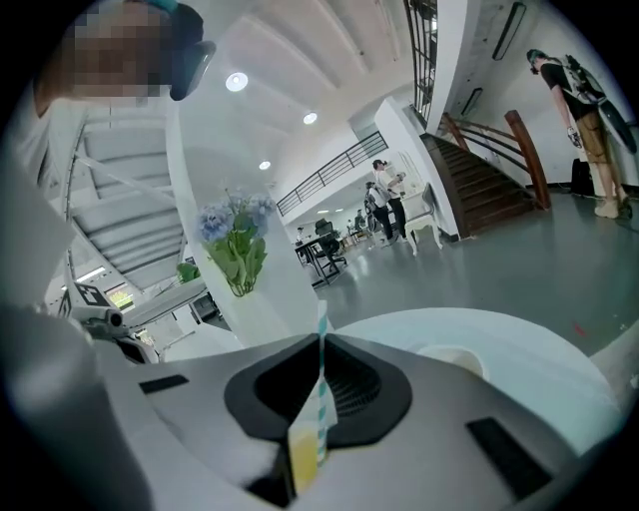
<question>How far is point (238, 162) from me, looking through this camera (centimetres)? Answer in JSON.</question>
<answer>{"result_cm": 40.2}</answer>
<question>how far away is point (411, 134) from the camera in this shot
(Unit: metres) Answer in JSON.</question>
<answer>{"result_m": 1.331}</answer>
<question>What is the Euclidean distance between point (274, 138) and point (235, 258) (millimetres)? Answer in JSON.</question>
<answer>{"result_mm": 5999}</answer>
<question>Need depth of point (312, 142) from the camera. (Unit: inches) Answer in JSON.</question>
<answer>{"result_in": 176.3}</answer>
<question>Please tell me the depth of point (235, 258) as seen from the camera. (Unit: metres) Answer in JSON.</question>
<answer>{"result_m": 0.168}</answer>
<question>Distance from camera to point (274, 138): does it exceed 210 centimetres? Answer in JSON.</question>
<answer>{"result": true}</answer>
